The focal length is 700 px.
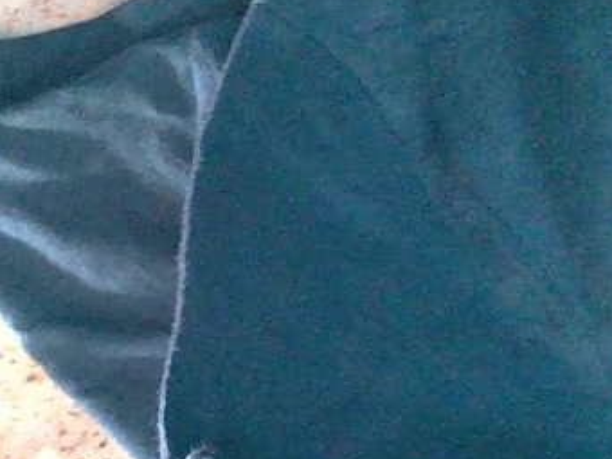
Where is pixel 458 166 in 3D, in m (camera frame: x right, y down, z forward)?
(0.047, -0.019, 0.232)

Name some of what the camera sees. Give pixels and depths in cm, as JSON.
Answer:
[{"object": "sleeve", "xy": [56, 225], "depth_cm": 20.8}]

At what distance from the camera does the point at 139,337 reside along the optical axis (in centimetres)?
21.6

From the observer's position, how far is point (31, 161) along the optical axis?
204 millimetres

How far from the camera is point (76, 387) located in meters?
0.213

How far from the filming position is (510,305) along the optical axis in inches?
9.17

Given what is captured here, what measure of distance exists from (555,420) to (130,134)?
162 mm

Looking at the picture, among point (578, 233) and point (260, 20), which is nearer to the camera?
point (260, 20)

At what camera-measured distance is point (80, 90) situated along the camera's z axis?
0.668 ft

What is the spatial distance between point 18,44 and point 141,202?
6.1 centimetres

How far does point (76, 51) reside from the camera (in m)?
0.210

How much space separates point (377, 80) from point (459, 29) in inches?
1.20

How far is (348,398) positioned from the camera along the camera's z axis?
0.204m

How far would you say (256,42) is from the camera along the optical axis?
21.2 cm

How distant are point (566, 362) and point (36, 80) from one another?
18.9 centimetres

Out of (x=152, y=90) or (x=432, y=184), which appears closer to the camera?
(x=152, y=90)

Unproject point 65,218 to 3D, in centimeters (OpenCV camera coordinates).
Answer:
(-7.4, -0.4, 20.8)
